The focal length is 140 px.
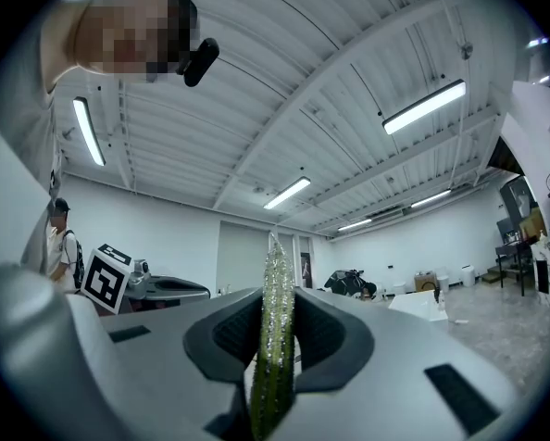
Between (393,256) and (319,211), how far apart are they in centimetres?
321.0

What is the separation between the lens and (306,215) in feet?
13.868

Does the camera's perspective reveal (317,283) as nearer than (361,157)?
No

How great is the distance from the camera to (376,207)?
3529 mm

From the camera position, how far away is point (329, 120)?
147.8 cm

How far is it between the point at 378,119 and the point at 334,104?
0.666m

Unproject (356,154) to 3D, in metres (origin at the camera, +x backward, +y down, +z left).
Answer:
(-1.958, -1.085, -1.329)

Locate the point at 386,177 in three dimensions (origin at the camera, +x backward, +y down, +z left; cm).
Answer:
(-245.6, -93.2, -239.5)

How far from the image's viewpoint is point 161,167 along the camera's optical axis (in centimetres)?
207.6

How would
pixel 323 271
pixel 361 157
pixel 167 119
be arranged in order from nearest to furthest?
pixel 167 119 < pixel 361 157 < pixel 323 271

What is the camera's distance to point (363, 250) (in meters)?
4.805

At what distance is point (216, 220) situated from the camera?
11.114 feet

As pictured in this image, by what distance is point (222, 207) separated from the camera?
3359mm

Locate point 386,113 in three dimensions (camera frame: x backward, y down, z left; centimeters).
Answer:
(-122.8, -137.9, -141.6)

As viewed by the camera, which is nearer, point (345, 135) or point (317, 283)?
point (345, 135)

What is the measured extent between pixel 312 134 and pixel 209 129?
54.03 inches

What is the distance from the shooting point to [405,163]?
1.763 m

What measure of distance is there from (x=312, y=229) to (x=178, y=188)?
14.326ft

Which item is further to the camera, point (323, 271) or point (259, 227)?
point (323, 271)

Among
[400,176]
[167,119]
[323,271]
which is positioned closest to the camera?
[167,119]

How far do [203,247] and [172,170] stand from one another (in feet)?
5.737

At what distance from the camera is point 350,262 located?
5101 millimetres

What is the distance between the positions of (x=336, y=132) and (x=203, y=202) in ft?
9.889
